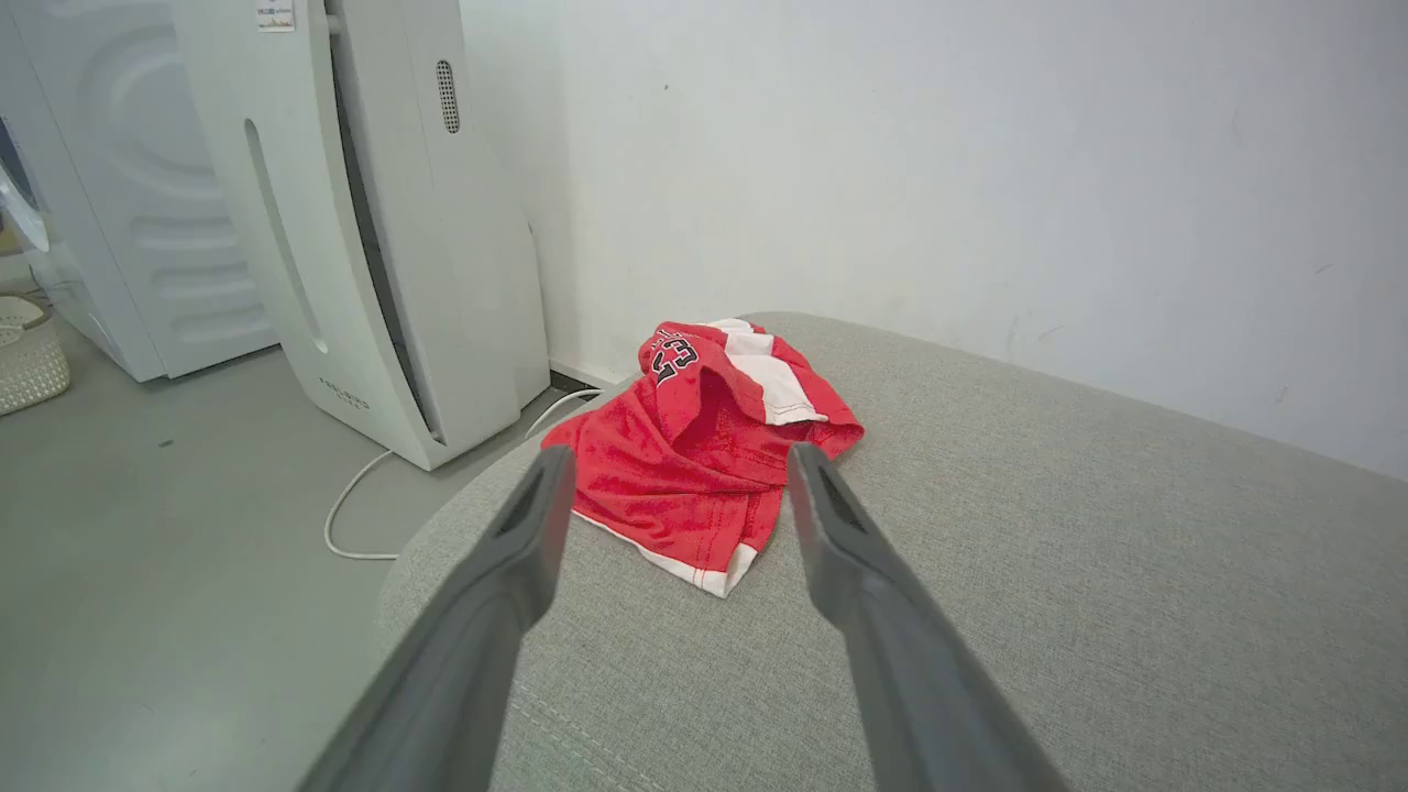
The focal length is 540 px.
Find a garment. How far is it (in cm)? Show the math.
Location: (682, 443)
Edges: (632, 385), (779, 510)
Size in the image = √((779 - 632)² + (510 - 385)²) = 193 px
True size ≈ 12.4 cm
Depth = focal length · true size / size in the image = 540 · 12.4 / 193 = 34.7 cm
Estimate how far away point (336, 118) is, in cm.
63.0
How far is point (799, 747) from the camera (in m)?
0.226
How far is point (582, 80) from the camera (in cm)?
84.0
